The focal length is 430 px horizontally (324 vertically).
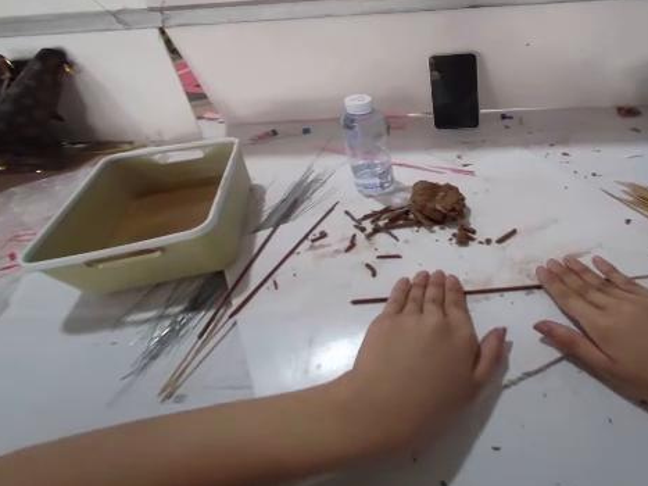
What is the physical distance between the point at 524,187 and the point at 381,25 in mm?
380

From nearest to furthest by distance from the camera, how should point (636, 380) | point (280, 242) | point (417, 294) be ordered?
1. point (636, 380)
2. point (417, 294)
3. point (280, 242)

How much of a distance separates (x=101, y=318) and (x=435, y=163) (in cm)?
47.0

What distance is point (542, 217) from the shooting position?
0.487m

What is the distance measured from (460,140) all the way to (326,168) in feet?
0.748

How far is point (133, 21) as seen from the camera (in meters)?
0.640

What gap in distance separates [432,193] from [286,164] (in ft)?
0.987

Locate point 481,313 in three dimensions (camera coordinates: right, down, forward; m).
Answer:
(0.149, 0.087, 0.419)

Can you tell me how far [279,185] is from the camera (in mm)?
668

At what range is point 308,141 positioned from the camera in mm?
763

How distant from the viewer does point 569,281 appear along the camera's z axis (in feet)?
1.321

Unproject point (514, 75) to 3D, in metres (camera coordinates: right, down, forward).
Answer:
(0.316, -0.365, 0.619)

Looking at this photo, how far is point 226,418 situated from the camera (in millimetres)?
324

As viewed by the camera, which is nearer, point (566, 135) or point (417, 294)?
point (417, 294)

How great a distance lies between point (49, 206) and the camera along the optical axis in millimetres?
615

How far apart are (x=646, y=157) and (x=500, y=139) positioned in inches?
8.48

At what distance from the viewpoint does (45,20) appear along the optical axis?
669 mm

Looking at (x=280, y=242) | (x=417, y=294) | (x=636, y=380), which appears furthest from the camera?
(x=280, y=242)

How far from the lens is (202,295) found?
526mm

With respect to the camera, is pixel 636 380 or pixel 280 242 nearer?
pixel 636 380

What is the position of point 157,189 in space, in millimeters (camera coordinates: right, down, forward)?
(-238, -107, 673)

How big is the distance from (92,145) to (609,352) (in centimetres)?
101.7
